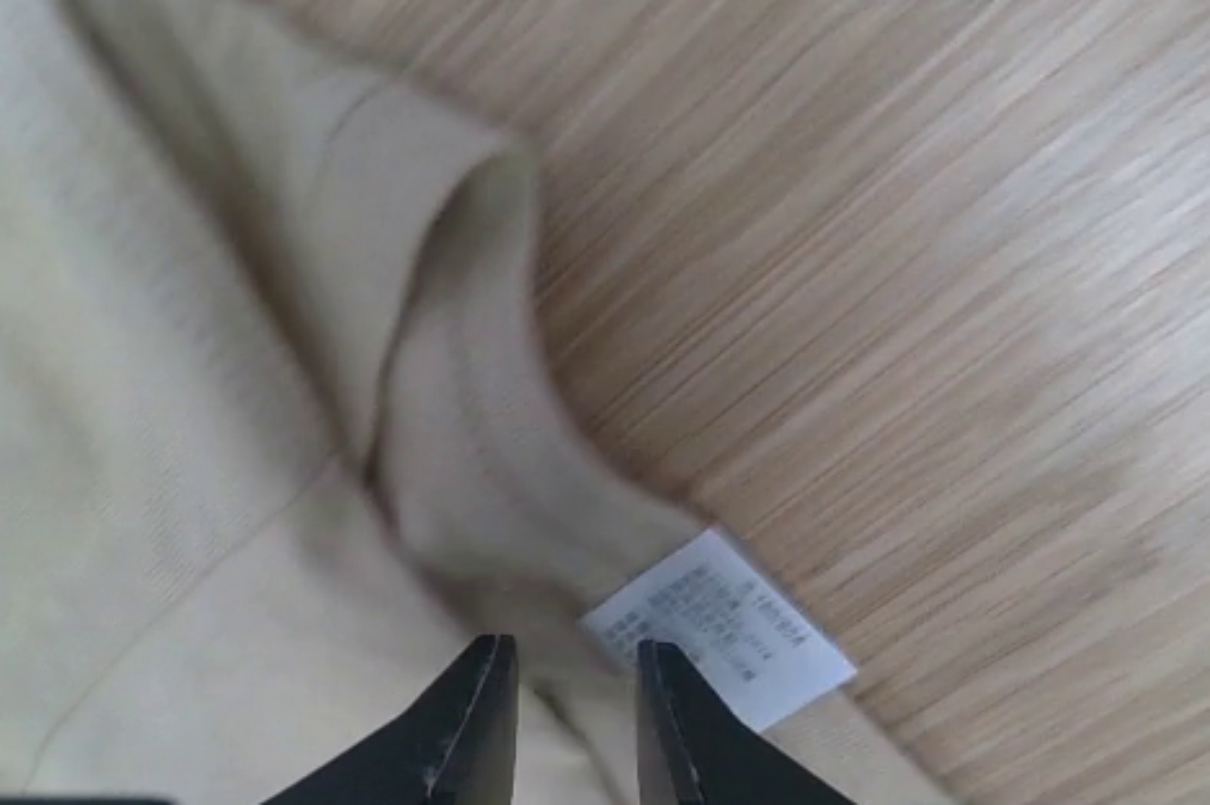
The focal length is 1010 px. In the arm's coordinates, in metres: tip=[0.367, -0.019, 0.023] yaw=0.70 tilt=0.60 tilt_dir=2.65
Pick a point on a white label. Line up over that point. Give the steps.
White label: pixel (718, 623)
Going straight down, the gripper lands at: (582, 652)
Error right in the picture ≈ 0.021 m
Error up in the picture ≈ 0.006 m
Picture right, in the arm's axes = (cos(yaw), sin(yaw)) = (cos(0.70), sin(0.70)) = (0.765, 0.644)
Picture up, in the arm's axes = (-sin(yaw), cos(yaw)) = (-0.644, 0.765)
Move = error right × picture right + error up × picture up = 0.021 × (0.765, 0.644) + 0.006 × (-0.644, 0.765) = (0.012, 0.018) m
Goal = tip + move = (0.367, -0.019) + (0.012, 0.018) = (0.379, -0.001) m
Distance to move = √(0.012² + 0.018²) = 0.022 m
Already lined up (within 0.02 m)? 0.022 ≥ 0.02, so no
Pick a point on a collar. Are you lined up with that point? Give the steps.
Collar: pixel (457, 316)
Going straight down, the gripper lands at: (582, 652)
Error right in the picture ≈ -0.018 m
Error up in the picture ≈ 0.050 m
Picture right, in the arm's axes = (cos(yaw), sin(yaw)) = (cos(0.70), sin(0.70)) = (0.765, 0.644)
Picture up, in the arm's axes = (-sin(yaw), cos(yaw)) = (-0.644, 0.765)
Move = error right × picture right + error up × picture up = -0.018 × (0.765, 0.644) + 0.050 × (-0.644, 0.765) = (-0.046, 0.027) m
Goal = tip + move = (0.367, -0.019) + (-0.046, 0.027) = (0.321, 0.008) m
Distance to move = √((-0.046)² + 0.027²) = 0.053 m
Lined up (within 0.02 m)? 0.053 ≥ 0.02, so no
